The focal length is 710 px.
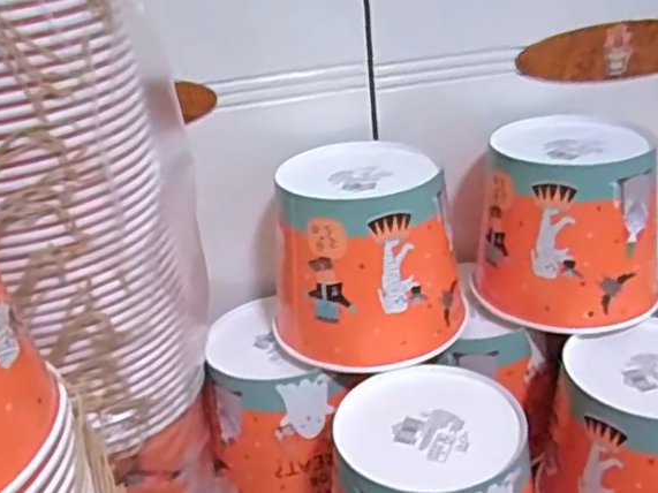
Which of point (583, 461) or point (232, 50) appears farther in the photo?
point (232, 50)

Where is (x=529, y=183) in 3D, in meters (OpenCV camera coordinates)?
(0.154, -0.048, 0.541)

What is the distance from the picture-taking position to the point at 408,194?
509mm

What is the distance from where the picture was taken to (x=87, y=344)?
1.505ft

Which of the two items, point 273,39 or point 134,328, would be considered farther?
point 273,39

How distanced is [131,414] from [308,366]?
0.136m

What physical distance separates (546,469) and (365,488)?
0.220 m

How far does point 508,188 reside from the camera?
1.824ft

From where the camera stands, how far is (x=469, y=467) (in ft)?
1.475

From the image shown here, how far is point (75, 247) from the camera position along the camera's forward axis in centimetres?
43.0

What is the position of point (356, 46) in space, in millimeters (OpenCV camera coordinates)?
(23, -168, 598)

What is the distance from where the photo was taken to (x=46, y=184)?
0.411 m

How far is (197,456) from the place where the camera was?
1.908 ft

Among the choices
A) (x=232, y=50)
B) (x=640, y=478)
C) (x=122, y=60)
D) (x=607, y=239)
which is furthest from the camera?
(x=232, y=50)

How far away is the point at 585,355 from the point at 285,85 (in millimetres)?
330

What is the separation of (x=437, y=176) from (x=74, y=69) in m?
0.260

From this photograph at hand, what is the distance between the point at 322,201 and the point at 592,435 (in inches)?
10.04

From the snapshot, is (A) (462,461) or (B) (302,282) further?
(B) (302,282)

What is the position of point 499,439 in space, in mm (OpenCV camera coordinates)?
(114, 129, 471)

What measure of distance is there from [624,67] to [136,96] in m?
0.434

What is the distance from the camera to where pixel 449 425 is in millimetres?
493

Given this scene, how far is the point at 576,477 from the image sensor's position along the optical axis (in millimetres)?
526

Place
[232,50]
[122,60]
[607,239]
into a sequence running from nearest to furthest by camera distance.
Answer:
1. [122,60]
2. [607,239]
3. [232,50]
